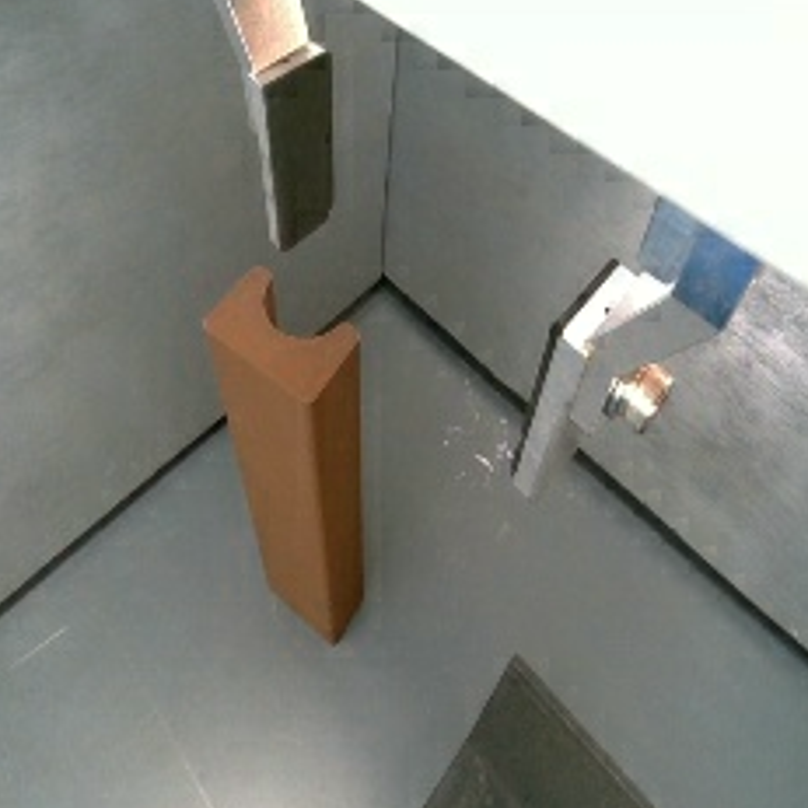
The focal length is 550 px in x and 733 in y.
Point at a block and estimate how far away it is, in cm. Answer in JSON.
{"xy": [292, 404], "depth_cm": 17.4}
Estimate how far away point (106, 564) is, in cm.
30.9
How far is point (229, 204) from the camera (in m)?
0.351
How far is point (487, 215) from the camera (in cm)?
36.7
